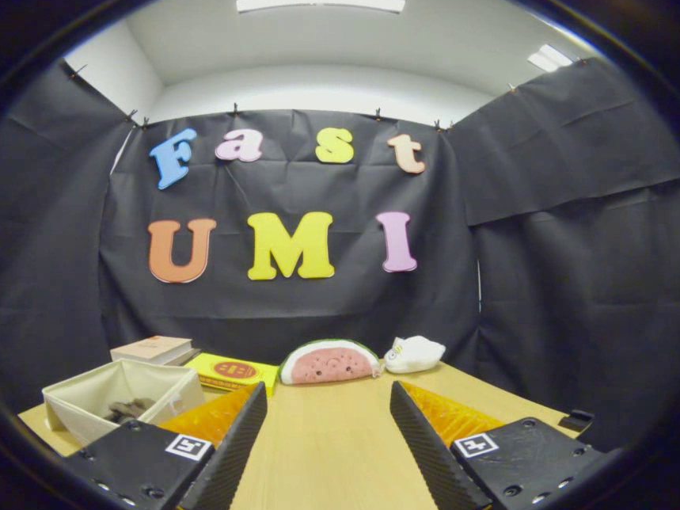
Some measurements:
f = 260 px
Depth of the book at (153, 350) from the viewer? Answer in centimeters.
55.8 cm.
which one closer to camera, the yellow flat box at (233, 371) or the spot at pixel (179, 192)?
The yellow flat box at (233, 371).
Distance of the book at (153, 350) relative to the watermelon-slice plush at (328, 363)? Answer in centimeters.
54.0 cm.
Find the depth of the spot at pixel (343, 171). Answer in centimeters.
117.6 cm.
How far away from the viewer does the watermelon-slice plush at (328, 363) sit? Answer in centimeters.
67.0 cm.
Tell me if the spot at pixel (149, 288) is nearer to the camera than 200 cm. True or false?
True.
